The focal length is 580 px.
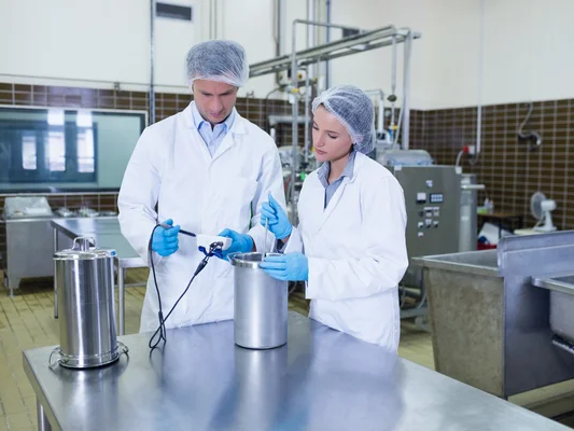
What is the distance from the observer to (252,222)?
6.38ft

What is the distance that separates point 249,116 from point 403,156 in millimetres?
2485

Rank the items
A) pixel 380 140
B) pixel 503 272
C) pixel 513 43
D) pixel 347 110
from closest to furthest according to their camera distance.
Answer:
pixel 347 110, pixel 503 272, pixel 380 140, pixel 513 43

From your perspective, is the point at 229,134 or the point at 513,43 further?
the point at 513,43

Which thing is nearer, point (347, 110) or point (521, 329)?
point (347, 110)

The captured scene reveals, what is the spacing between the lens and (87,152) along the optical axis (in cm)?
568

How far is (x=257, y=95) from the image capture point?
629 centimetres

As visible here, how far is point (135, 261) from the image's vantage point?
2.92 meters

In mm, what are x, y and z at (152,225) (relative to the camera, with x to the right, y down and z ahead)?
(-399, 30, 1718)

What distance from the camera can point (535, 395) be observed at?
2.97 meters

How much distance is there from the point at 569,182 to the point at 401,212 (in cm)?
473

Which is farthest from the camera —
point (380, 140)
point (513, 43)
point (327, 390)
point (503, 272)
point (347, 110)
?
point (513, 43)

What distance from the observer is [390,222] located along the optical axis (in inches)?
58.1

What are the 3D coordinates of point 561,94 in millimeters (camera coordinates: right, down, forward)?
(2693, -1188, 5614)

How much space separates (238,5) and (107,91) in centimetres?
164

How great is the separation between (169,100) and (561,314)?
4.63 m

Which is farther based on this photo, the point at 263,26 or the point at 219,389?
the point at 263,26

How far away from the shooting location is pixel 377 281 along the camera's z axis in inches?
57.2

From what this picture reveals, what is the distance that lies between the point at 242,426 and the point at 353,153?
903mm

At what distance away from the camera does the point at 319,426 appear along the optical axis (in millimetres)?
1010

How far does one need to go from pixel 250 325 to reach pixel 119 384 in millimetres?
330

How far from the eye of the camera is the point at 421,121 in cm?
727

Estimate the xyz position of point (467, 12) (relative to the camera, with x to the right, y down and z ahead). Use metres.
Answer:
(2.06, -2.31, 6.54)
